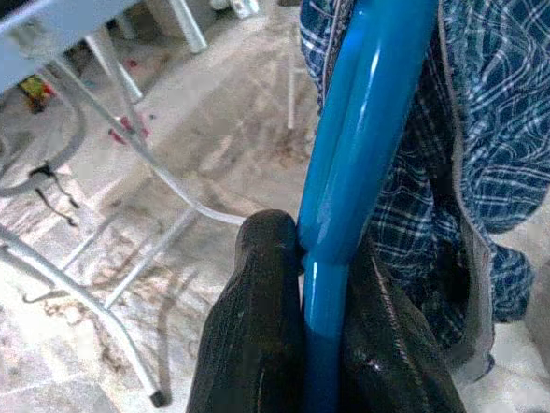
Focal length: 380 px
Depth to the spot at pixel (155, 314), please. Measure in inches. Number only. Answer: 38.2
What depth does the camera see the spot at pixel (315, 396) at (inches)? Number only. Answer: 2.4
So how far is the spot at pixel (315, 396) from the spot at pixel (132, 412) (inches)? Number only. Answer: 36.9
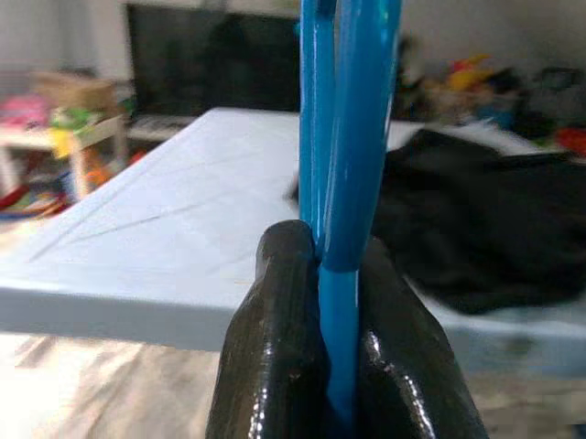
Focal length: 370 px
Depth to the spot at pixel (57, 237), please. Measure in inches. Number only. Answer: 13.0
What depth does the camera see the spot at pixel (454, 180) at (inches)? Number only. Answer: 12.2
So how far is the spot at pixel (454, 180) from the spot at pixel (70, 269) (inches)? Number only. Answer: 12.4
